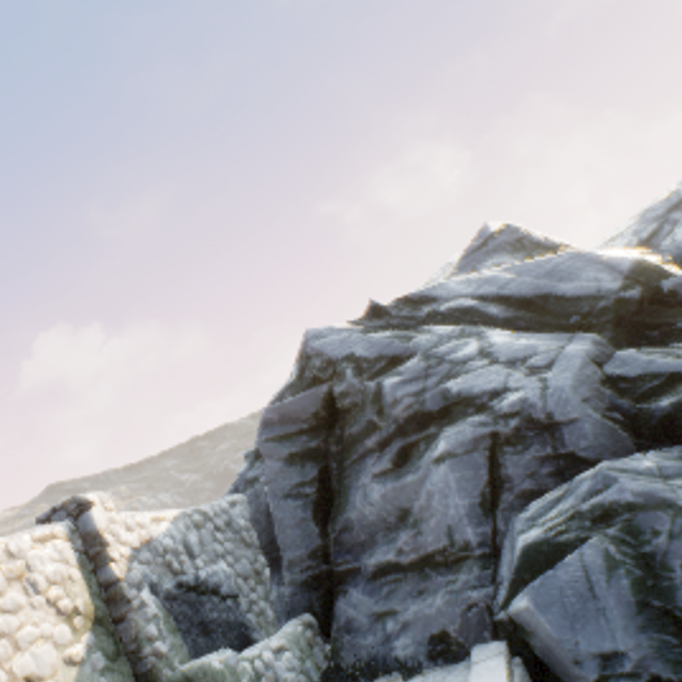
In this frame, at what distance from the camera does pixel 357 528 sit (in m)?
11.2

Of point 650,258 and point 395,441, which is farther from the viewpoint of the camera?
point 650,258

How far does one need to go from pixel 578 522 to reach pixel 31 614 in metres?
5.18

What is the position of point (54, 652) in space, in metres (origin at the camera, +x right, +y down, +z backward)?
(-2.55, 2.79, -6.80)

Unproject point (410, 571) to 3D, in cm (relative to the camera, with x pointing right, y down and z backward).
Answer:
(77, 285, -1023)

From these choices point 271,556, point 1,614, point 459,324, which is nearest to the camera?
point 1,614

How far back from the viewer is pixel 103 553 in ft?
26.6

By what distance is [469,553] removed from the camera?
9.27 m

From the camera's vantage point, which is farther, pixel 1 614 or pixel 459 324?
pixel 459 324

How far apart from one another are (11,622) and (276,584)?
6.99 m

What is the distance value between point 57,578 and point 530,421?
208 inches

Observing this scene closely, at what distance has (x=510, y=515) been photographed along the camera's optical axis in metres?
9.12

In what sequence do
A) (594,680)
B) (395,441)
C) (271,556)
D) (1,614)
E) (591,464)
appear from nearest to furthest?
(1,614) → (594,680) → (591,464) → (395,441) → (271,556)

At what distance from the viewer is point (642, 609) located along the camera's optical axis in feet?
24.8

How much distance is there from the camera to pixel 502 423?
946 cm

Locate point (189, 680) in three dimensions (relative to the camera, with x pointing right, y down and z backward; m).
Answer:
(-1.45, 3.22, -7.43)

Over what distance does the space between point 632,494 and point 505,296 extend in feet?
14.6

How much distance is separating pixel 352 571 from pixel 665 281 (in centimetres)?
539

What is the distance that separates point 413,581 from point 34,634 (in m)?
4.95

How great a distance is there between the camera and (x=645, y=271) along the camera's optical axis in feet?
38.6

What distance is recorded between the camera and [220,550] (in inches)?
467

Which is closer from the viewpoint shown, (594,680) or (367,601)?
(594,680)

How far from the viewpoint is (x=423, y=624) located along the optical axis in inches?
377
